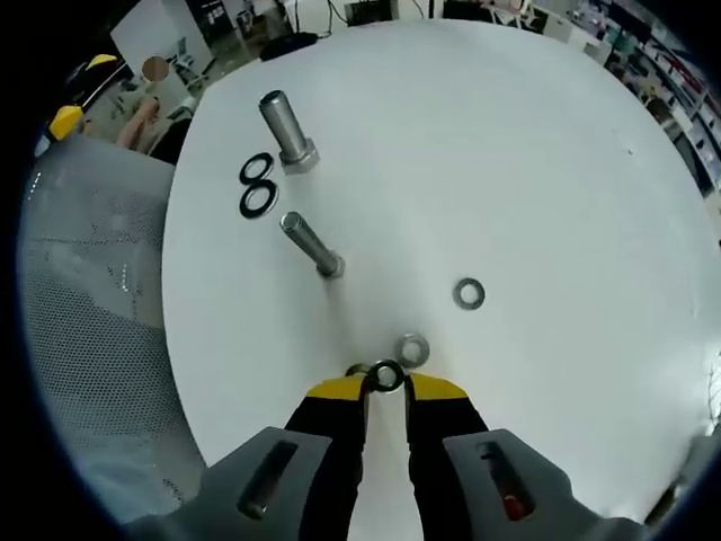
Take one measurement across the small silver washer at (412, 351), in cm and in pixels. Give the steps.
Real size ~ 1.9 cm
Opposite edges: (395, 351), (429, 351)
Size in pixels = 429 - 395 = 34 px
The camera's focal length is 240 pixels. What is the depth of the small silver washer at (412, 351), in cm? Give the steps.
Distance from the camera = focal length * real size / size in pixels = 240 * 1.9 / 34 = 13.4 cm
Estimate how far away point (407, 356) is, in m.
0.125
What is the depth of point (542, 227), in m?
0.139
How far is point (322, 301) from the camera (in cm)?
13.8
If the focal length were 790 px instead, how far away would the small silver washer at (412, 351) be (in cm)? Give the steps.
Distance from the camera = focal length * real size / size in pixels = 790 * 1.9 / 34 = 44.1 cm
